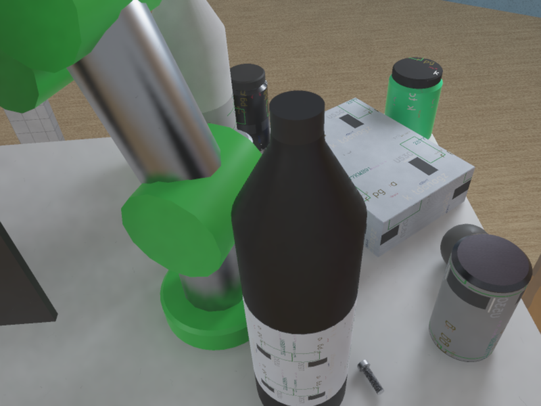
Need depth of the bolt at pixel (370, 376) from the camera. In mm, please. Format: JSON Answer: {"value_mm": 456}
I wonder if the jar at pixel (414, 94) is further away from the camera than the bottle at pixel (299, 258). Format: JSON Answer: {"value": true}
What depth would a depth sensor at the camera report for point (470, 210), in mm? Format: JSON Answer: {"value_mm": 625}
